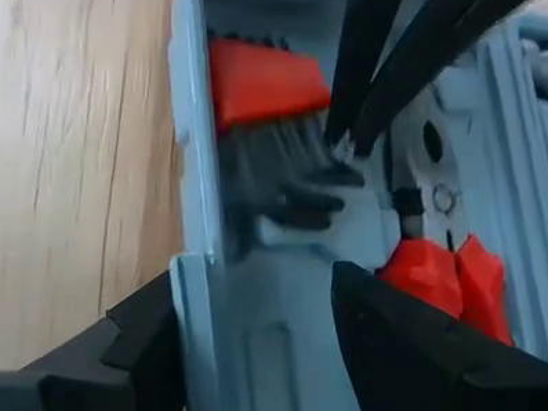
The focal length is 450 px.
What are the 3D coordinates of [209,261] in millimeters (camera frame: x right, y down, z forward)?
(-13, 11, 86)

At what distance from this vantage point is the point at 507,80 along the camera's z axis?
6.77 inches

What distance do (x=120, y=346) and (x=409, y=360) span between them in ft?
0.145

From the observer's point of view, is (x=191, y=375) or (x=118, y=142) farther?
(x=118, y=142)

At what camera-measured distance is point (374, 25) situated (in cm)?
10.3

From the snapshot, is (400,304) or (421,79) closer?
(400,304)

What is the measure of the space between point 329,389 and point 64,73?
110 millimetres

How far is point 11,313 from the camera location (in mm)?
101

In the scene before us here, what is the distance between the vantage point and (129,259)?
0.118 metres

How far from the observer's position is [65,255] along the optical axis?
109 millimetres

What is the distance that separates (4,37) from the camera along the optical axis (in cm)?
10.9

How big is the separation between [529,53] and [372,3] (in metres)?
0.114

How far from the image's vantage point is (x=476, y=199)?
0.157 meters

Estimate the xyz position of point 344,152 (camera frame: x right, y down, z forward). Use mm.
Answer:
(20, -16, 135)

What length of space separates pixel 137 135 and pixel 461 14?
8.5cm

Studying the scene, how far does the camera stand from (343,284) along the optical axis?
99mm

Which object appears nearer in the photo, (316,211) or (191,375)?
(191,375)

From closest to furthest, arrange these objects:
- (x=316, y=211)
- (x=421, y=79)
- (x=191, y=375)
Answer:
(x=191, y=375) → (x=421, y=79) → (x=316, y=211)

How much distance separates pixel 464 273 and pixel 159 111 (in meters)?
0.104

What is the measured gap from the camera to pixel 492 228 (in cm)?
15.8

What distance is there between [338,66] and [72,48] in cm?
7.2

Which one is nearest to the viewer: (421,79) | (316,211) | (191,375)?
(191,375)

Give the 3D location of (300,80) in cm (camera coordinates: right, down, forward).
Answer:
(0.7, -3.5, 12.6)
